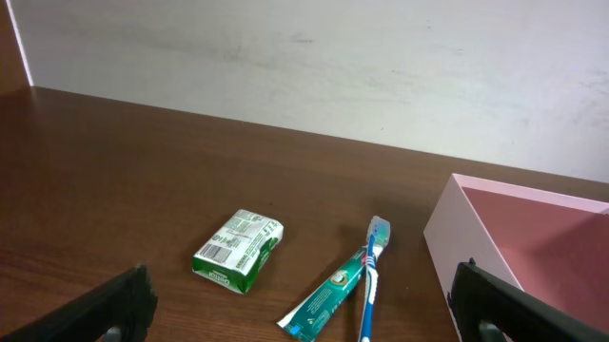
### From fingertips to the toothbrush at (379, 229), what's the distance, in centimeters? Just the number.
26.3

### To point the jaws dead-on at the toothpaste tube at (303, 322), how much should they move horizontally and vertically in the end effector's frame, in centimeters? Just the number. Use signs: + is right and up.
(-0.1, -15.4)

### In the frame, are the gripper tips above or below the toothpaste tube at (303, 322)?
above

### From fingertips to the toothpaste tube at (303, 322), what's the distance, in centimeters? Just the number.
18.6

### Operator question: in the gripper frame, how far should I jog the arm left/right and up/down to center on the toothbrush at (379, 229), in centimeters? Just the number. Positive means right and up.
(8.3, -13.7)

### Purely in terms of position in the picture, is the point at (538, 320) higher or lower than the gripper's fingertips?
lower

